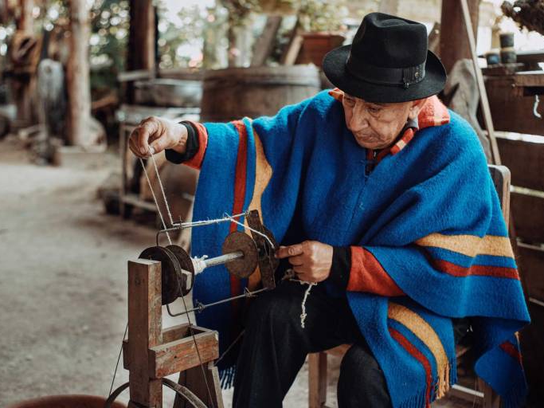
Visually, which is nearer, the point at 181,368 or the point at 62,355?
the point at 181,368

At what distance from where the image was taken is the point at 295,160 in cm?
207

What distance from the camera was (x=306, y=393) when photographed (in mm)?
2806

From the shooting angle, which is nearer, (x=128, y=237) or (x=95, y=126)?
(x=128, y=237)

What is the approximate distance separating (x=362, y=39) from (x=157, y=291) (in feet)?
2.83

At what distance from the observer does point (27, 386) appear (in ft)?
9.19

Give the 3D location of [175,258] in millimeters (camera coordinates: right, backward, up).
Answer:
(-227, -1612, -128)

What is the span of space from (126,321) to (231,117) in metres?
1.29

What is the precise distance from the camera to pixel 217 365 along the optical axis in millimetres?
2157

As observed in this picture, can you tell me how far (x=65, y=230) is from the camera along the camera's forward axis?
5.49 m

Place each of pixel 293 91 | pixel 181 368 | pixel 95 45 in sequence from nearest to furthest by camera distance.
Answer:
pixel 181 368 < pixel 293 91 < pixel 95 45

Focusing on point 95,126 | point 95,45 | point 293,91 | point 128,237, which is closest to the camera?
point 293,91

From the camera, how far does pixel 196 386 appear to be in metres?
1.79

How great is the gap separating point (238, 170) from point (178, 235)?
9.61 feet

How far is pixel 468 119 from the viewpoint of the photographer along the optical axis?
2.72 metres

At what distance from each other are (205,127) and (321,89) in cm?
208

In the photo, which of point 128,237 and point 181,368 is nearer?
point 181,368

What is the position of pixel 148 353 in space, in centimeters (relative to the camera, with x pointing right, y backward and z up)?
(-29, -160, -35)

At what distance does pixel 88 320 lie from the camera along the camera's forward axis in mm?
3560

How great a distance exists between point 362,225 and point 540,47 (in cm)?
154

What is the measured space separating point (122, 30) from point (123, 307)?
8855 millimetres

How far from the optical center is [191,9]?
31.1ft

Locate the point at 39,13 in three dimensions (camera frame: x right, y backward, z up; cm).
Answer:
(-460, -1356, 377)
